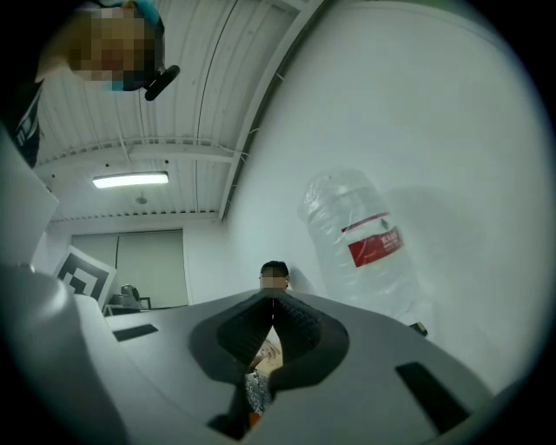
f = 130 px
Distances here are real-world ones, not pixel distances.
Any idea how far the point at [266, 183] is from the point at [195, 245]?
2.06 metres

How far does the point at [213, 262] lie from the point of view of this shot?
2.31 metres

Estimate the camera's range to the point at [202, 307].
0.07 metres

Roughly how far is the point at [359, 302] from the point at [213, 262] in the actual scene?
2.58 metres

